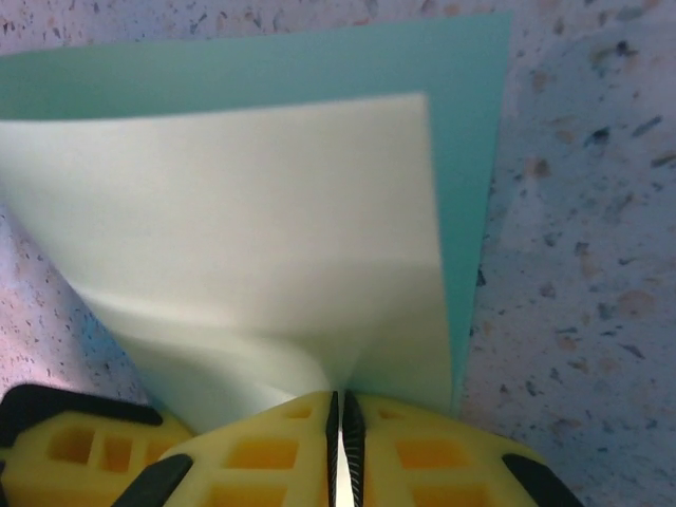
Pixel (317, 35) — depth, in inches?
2.9 inches
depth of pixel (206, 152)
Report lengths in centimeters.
8.8 centimeters
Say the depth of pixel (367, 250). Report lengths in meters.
0.078 meters
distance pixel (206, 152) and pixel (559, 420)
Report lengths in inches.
3.3 inches
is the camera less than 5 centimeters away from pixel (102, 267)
no
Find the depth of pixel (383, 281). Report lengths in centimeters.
7.8 centimeters
